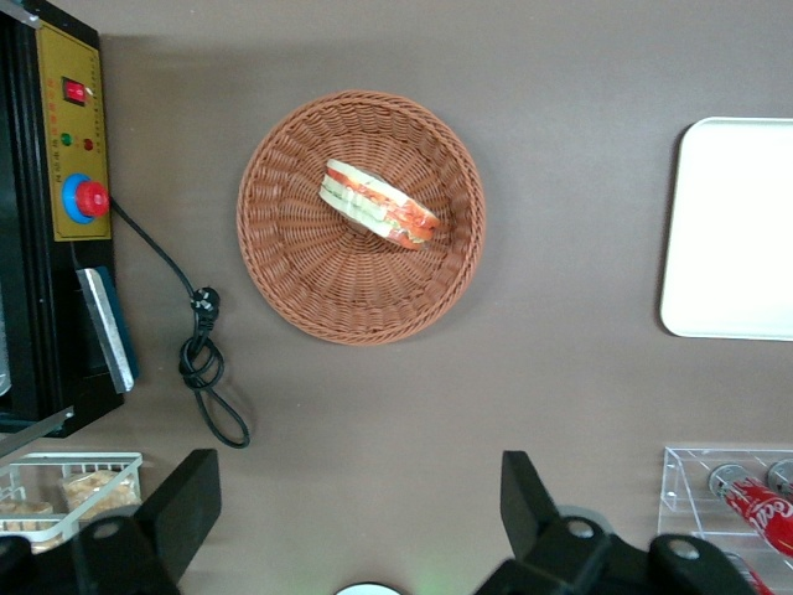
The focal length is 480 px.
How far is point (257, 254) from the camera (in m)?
0.59
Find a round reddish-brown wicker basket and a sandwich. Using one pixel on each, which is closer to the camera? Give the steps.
Round reddish-brown wicker basket: pixel (310, 285), depth ≈ 61.6 cm
Sandwich: pixel (378, 205), depth ≈ 49.3 cm
Depths: 49.3 < 61.6
Closer to the camera: sandwich
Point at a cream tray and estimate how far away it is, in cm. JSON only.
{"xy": [731, 236], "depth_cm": 58.8}
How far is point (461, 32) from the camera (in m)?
0.57
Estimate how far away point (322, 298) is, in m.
0.61
